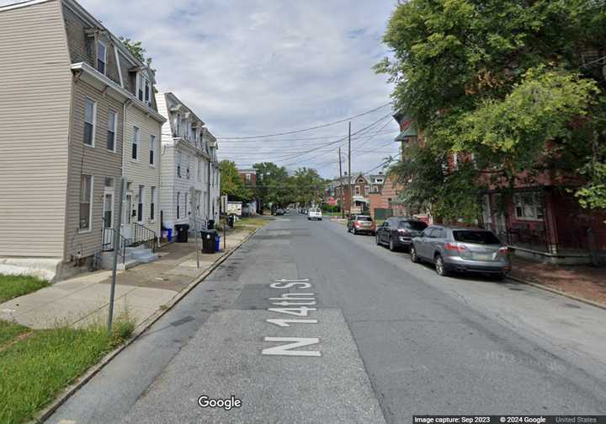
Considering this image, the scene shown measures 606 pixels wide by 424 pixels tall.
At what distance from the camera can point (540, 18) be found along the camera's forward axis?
9.40 metres

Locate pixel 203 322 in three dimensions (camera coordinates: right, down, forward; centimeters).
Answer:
(-193, 213, 610)

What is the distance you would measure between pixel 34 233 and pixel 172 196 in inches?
408

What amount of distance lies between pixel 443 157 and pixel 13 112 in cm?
1536

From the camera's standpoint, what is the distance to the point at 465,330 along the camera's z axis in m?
5.64

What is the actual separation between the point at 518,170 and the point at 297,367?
9120mm

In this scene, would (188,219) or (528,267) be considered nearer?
(528,267)

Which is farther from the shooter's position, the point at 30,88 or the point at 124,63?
the point at 124,63

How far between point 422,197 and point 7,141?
14.8m

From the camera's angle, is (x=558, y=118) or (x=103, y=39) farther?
(x=103, y=39)

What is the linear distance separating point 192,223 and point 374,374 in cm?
2192

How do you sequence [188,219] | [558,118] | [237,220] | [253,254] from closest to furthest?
[558,118] < [253,254] < [188,219] < [237,220]

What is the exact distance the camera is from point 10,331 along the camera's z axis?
5.22m

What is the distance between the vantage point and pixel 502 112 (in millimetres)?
8109

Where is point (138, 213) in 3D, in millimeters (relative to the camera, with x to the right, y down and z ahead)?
(-7961, 81, 15273)

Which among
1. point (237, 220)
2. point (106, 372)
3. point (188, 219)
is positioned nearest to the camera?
point (106, 372)

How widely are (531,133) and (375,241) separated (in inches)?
536

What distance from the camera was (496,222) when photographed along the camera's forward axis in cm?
1764

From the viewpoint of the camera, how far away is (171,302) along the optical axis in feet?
24.3

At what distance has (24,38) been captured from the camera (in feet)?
33.4

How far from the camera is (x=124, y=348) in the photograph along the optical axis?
4898 millimetres

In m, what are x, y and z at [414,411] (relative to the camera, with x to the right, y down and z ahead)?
(1.16, 2.08, 3.29)

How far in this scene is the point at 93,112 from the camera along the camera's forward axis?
37.0ft
